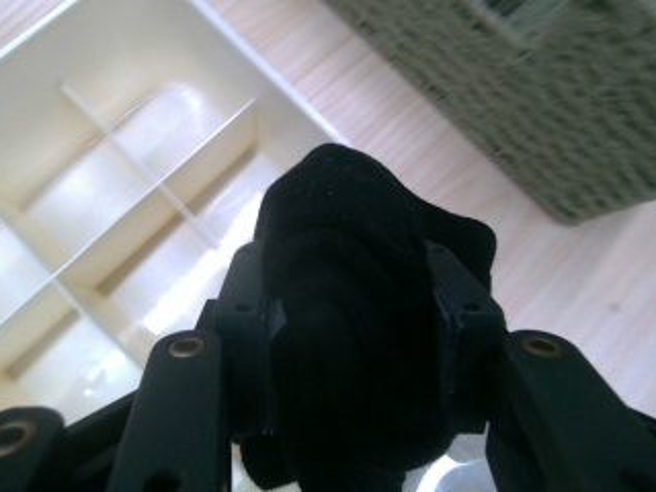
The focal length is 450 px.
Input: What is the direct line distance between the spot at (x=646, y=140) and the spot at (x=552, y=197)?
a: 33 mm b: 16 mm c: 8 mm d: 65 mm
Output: d
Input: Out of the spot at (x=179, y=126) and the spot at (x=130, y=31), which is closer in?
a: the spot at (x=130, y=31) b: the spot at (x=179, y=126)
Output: a
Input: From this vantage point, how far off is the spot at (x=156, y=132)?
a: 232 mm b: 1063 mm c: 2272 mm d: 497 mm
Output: a
